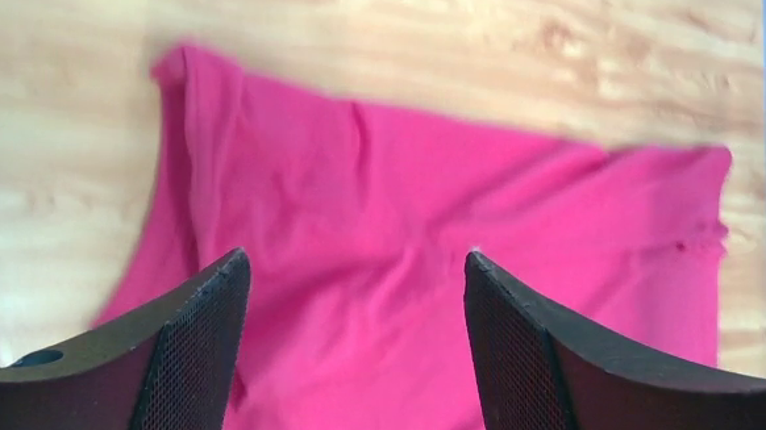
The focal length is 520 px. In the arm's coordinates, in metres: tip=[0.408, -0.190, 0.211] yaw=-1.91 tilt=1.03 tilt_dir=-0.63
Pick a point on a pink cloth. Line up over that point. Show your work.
Pink cloth: at (357, 205)
Where the gripper would land: (219, 256)
Offset right in the image ~ 0.094 m
Offset up in the image ~ 0.037 m
Image right, in the arm's axes = (cos(yaw), sin(yaw)) = (cos(-1.91), sin(-1.91)) = (-0.333, -0.943)
Image up, in the arm's axes = (-sin(yaw), cos(yaw)) = (0.943, -0.333)
Move = offset right * image right + offset up * image up = 0.094 * (-0.333, -0.943) + 0.037 * (0.943, -0.333) = (0.004, -0.101) m
New position = tip + move = (0.408, -0.190) + (0.004, -0.101) = (0.412, -0.291) m
Distance to move = sqrt(0.004**2 + (-0.101)**2) = 0.101 m
Lined up already (within 0.02 m)? 0.101 >= 0.02, so no
